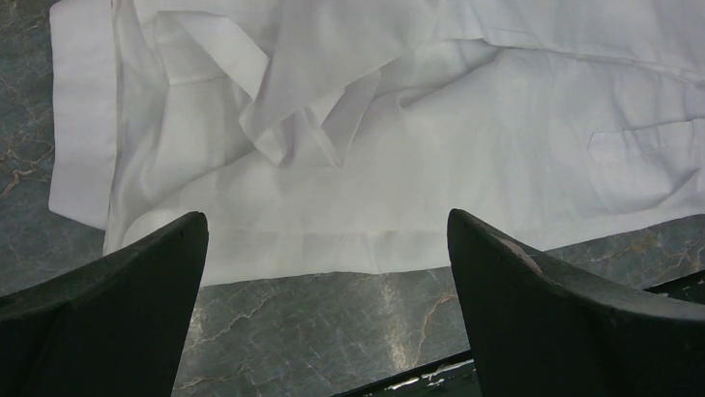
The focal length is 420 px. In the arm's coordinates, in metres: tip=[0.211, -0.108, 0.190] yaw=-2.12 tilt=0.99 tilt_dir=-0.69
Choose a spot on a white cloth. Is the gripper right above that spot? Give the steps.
White cloth: at (539, 41)
Going straight down, the gripper lands at: (283, 212)
Gap right in the picture: about 0.228 m
Gap up in the picture: about 0.149 m
Picture right, in the arm's axes = (cos(yaw), sin(yaw)) = (cos(-2.12), sin(-2.12)) = (-0.522, -0.853)
Picture up, in the arm's axes = (-sin(yaw), cos(yaw)) = (0.853, -0.522)
Move = gap right * picture right + gap up * picture up = 0.228 * (-0.522, -0.853) + 0.149 * (0.853, -0.522) = (0.008, -0.272) m
Target = tip + move = (0.211, -0.108) + (0.008, -0.272) = (0.219, -0.380) m
Length of the move = sqrt(0.008^2 + (-0.272)^2) = 0.272 m
Lined up (within 0.02 m)? 0.272 >= 0.02, so no
